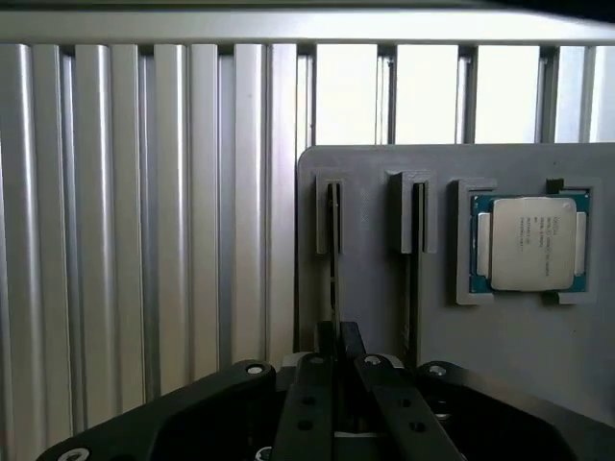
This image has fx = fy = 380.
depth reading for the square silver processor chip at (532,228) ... 7 inches
